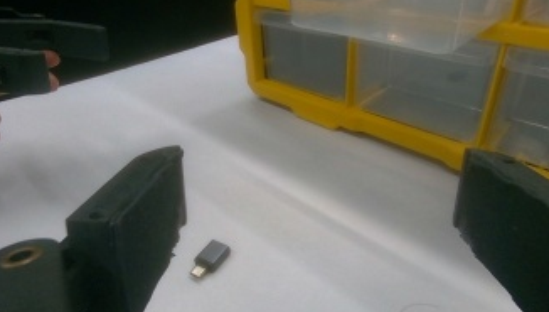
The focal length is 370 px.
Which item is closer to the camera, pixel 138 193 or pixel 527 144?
pixel 138 193

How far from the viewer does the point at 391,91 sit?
31.5cm

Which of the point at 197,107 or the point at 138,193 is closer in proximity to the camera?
the point at 138,193

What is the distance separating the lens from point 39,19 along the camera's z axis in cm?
26.1

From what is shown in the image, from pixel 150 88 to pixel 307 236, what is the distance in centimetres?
33.0

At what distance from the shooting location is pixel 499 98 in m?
0.25

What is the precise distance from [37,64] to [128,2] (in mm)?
401

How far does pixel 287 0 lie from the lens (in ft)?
1.13

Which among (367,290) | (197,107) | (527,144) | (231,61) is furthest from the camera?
(231,61)

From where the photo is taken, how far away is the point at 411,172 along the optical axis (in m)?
0.30

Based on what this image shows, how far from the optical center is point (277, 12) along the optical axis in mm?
359

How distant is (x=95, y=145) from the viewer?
36.5 centimetres

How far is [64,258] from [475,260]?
229mm

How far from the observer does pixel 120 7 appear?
0.54 meters

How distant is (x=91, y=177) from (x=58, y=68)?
28.5cm

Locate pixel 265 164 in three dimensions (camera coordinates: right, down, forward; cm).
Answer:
(-0.8, 0.7, 32.2)

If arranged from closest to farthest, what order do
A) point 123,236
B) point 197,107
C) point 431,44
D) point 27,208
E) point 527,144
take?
point 123,236, point 431,44, point 527,144, point 27,208, point 197,107

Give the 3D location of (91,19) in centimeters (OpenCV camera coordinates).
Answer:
(-25.9, -19.4, 51.8)

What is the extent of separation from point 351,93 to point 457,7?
160 mm

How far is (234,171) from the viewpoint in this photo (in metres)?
0.32

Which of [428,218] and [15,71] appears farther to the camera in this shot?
[428,218]

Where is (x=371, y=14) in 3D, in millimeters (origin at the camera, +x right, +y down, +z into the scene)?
(58, -85, 215)
